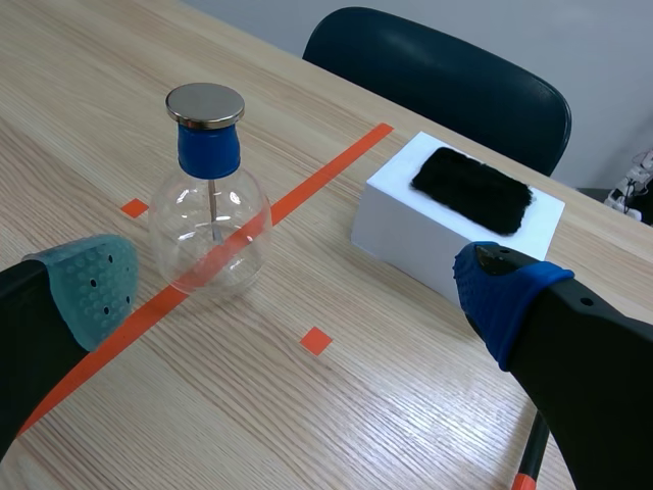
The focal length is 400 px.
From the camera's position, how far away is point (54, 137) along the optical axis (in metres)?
0.425

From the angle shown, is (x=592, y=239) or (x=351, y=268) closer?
(x=351, y=268)

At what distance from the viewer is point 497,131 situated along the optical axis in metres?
0.575

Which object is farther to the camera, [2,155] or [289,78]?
[289,78]

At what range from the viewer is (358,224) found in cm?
37.7

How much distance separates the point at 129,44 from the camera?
22.83 inches

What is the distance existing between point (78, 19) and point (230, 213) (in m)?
0.559

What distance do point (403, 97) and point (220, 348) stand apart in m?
0.486

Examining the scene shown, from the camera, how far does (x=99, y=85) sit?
50.2 centimetres

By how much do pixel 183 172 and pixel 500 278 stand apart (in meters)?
0.227

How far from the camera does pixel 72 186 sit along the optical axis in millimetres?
385

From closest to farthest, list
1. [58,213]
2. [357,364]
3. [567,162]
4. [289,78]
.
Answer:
[357,364] → [58,213] → [289,78] → [567,162]

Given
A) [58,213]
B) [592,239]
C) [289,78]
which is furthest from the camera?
[289,78]

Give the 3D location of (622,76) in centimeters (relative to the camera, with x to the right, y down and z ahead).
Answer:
(89.7, -51.7, 121.8)

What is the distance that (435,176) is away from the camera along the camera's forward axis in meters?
0.353

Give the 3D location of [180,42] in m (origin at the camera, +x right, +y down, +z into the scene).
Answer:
(-0.236, -0.310, 0.610)

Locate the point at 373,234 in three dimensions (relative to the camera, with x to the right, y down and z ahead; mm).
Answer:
(38, -8, 373)

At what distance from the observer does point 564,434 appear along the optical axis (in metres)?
0.080

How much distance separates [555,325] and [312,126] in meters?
0.474

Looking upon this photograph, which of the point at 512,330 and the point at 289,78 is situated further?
the point at 289,78

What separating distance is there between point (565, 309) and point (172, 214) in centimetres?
25.1

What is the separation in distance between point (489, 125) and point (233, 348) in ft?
1.579

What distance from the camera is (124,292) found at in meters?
0.109
